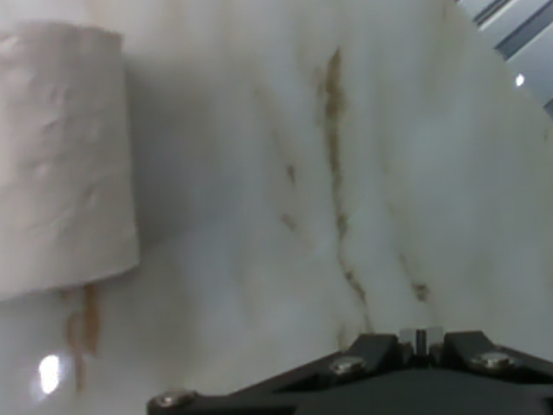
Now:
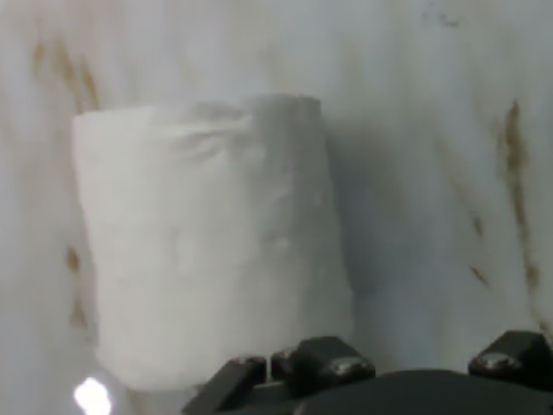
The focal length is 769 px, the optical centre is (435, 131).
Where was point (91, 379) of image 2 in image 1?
out of view
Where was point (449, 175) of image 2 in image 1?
[266, 118]
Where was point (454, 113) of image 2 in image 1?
[274, 57]
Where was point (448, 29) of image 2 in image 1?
out of view
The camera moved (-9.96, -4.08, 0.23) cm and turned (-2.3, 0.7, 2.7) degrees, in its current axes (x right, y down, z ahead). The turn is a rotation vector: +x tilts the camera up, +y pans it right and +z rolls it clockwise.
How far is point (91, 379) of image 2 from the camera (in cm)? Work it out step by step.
In image 1: out of view, so can't triangulate
Depth by eye ≈ 39.4 cm
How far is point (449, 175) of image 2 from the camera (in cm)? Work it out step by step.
In image 1: (266, 118)
Lens distortion: small
With the camera's turn undone = (266, 118) rotated by (2.3, -0.7, -2.7) degrees = (255, 95)
Shift in x = 255 - 449 = -194 px
Pixels from centre = 255 - 435 = -180 px
Depth = (focal length * move right - pixels from centre * move ahead) / shift = (769 * (-9.96) - (-180) * 0.23) / (-194) = (-7659.24 - (-41.4)) / (-194) = -7617.84 / (-194) = 39.3 cm
